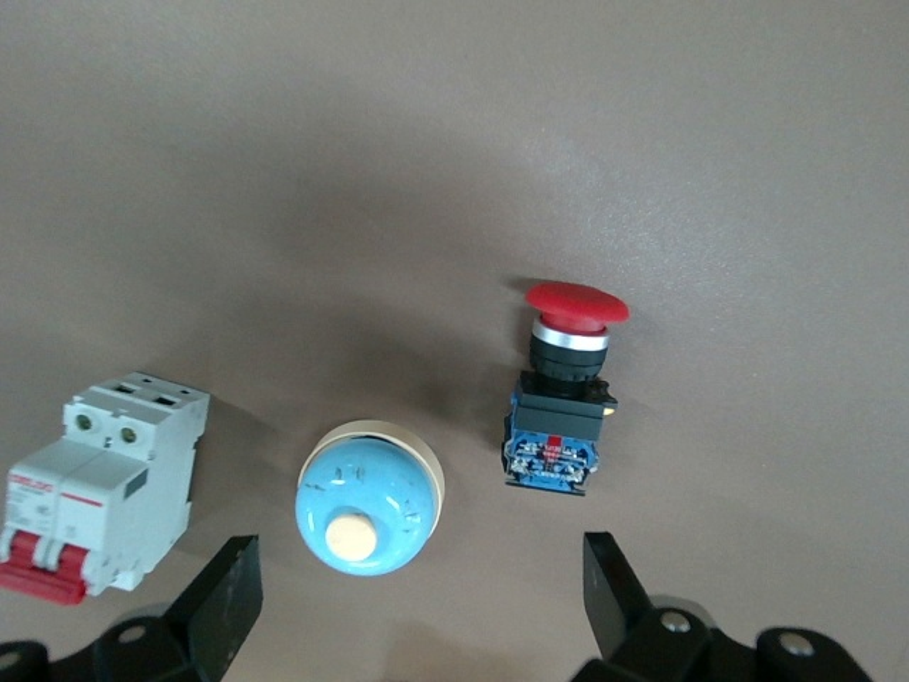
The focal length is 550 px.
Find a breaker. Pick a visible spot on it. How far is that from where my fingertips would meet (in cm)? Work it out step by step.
Where the fingertips would meet: at (421, 543), depth ≈ 16.4 cm
Breaker: at (100, 500), depth ≈ 18.8 cm
Ahead = object depth - fingertip depth = 18.8 - 16.4 = 2.4 cm
Right of the fingertips ≈ -11.2 cm
Down from the fingertips ≈ -0.5 cm
Distance = √(ahead² + right² + down²) = √(2.4² + (-11.2)² + (-0.5)²) = 11.5 cm
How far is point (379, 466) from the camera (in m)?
0.219
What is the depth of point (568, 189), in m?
0.214
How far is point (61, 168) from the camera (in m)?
0.225
